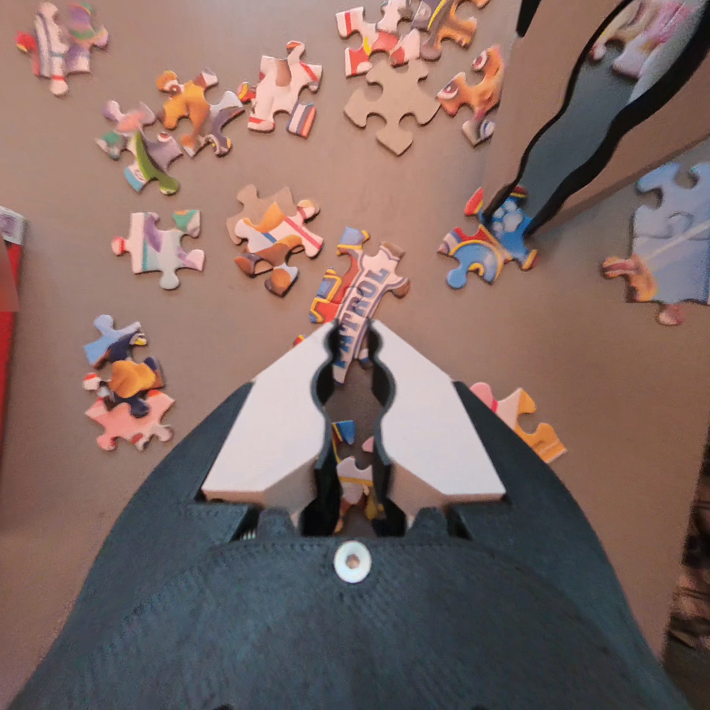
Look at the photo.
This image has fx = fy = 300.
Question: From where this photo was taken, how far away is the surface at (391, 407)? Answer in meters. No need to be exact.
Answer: 0.09 m or so.

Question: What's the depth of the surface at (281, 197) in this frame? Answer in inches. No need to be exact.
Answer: It's about 6 in away.

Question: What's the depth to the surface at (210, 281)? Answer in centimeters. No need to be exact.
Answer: Maybe 16 cm.

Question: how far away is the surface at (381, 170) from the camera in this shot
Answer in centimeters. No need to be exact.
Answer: 16 cm from the camera.

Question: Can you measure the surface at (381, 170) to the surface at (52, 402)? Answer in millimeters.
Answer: That's roughly 219 mm.

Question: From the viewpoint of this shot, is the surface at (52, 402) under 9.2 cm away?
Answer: no

